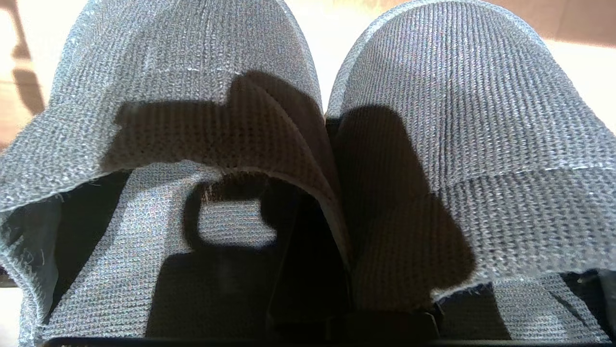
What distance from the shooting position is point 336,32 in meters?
0.41

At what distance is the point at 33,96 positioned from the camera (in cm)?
42.7

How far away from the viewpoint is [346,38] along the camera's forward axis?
408mm

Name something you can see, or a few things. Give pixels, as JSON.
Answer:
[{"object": "slippers", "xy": [308, 120]}]

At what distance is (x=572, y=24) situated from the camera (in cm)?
40.5

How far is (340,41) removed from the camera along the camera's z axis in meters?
0.41

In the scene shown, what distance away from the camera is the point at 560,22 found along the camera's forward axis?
0.40m

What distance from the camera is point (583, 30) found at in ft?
1.34

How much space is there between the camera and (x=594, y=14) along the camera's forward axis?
1.317 ft
